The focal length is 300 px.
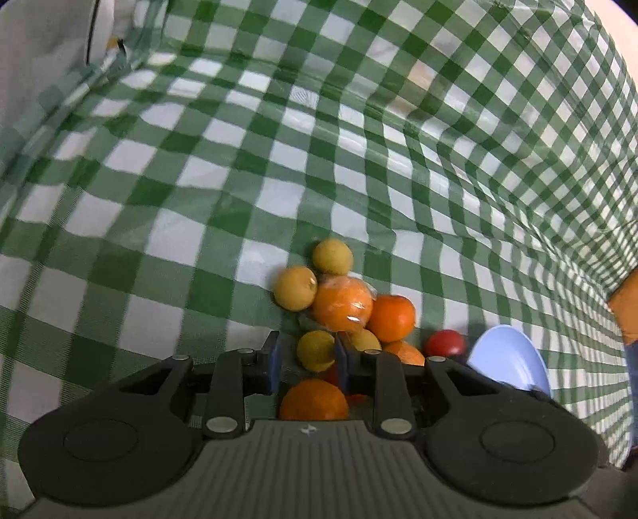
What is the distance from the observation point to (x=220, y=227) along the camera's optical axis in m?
0.19

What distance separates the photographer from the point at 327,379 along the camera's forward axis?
16.9cm

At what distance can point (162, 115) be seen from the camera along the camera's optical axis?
0.21 m

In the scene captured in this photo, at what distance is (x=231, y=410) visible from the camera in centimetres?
6.5

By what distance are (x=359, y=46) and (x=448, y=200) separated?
0.714 feet

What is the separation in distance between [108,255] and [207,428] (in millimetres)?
137

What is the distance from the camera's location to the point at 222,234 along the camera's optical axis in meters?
0.19

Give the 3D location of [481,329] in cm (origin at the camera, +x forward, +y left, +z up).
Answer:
(25.7, -17.1, -6.4)

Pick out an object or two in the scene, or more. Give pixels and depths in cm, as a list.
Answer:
- bare orange (391, 318): 19.0 cm
- red fruit (445, 342): 21.0 cm
- small yellow fruit (316, 350): 15.4 cm
- green-checked cloth (279, 180): 22.8 cm

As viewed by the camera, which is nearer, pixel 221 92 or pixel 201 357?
pixel 201 357

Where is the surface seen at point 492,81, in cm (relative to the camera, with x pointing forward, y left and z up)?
(28.9, -24.8, 25.2)

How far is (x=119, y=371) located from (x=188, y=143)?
0.17m

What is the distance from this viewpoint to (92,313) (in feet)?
0.42

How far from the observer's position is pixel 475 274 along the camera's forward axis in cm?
29.0

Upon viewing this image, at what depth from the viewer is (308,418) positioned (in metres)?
0.13

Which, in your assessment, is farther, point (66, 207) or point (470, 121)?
point (470, 121)

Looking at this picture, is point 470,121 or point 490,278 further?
point 470,121

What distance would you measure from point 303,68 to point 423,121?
0.18 m
